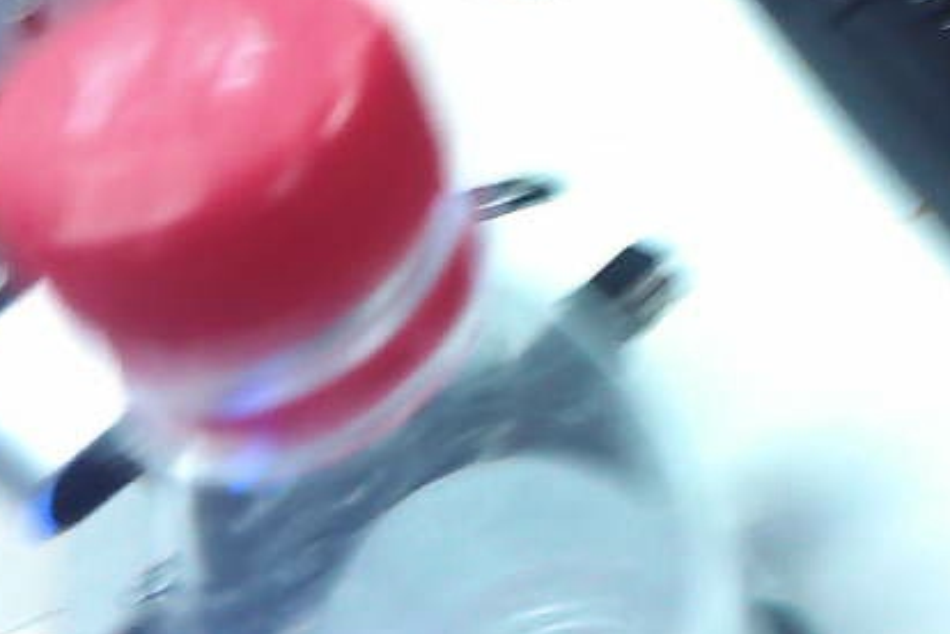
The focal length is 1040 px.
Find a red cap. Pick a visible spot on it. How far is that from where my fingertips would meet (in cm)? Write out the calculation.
Where the fingertips would meet: pixel (468, 610), depth ≈ 9.6 cm
Red cap: pixel (209, 155), depth ≈ 7.2 cm
Forward = object depth − fingertip depth = 7.2 − 9.6 = -2.4 cm
Right of the fingertips ≈ -1.6 cm
Down from the fingertips ≈ -4.0 cm
Distance = √(forward² + right² + down²) = √((-2.4)² + (-1.6)² + (-4.0)²) = 4.9 cm
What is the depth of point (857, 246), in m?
0.335
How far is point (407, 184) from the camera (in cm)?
7.9
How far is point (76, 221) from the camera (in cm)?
7.1
